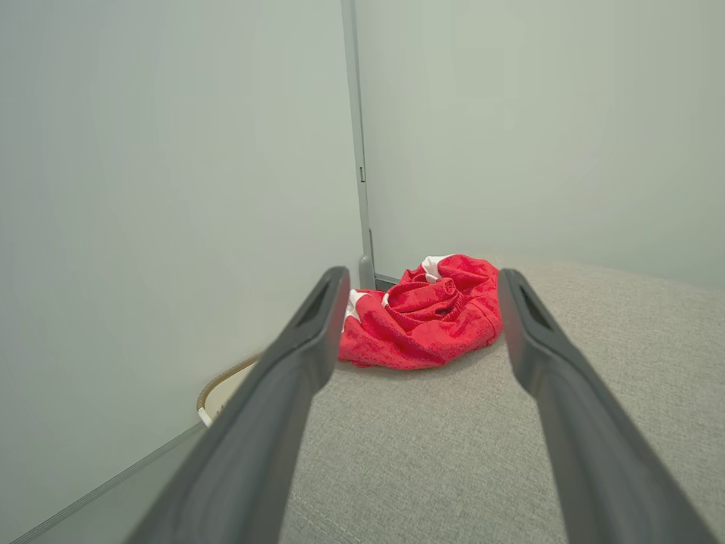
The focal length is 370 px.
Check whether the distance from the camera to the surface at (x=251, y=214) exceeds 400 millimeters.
Yes

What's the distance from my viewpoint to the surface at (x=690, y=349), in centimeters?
31.9 centimeters

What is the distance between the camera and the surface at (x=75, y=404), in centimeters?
56.2 centimeters

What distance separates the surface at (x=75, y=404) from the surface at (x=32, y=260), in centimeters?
21.6 centimeters

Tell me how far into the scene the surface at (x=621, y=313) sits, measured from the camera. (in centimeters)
38.7 centimeters

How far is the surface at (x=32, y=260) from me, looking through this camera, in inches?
19.2 inches

